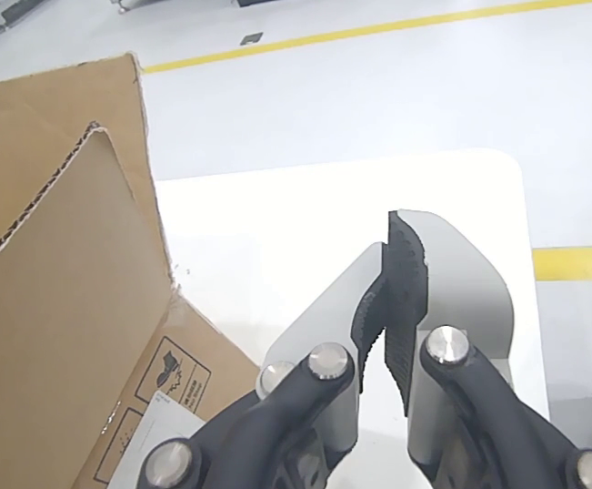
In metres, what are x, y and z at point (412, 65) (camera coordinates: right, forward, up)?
(0.467, 1.795, 0.753)

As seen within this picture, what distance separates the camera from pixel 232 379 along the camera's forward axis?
298mm

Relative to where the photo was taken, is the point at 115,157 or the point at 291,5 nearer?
the point at 115,157

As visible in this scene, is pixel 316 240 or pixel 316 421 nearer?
pixel 316 421

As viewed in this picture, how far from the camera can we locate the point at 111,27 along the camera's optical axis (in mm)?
3411

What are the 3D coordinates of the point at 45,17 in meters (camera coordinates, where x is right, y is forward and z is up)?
(-2.201, 4.256, 1.985)

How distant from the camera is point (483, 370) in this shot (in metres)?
0.08

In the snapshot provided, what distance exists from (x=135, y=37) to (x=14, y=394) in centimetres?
340.4

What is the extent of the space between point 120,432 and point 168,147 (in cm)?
193.9

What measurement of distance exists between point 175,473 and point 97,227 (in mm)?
115

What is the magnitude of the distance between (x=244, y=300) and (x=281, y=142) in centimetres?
137.2

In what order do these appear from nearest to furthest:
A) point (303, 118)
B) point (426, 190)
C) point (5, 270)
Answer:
1. point (5, 270)
2. point (426, 190)
3. point (303, 118)

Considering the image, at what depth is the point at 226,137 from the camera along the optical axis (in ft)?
6.28

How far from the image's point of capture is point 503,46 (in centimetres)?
165.9

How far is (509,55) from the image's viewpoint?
161.4cm

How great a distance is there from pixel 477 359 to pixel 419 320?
0.02m

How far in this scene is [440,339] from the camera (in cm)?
8.3

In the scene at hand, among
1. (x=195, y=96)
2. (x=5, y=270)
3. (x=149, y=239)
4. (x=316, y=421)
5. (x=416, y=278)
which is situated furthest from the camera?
(x=195, y=96)

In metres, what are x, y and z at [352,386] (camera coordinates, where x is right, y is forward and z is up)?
(0.010, 0.084, -0.028)

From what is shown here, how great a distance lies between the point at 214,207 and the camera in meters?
0.57

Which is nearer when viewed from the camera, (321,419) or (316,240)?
(321,419)

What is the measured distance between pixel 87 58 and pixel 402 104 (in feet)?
7.83

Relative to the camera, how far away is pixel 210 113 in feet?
6.90
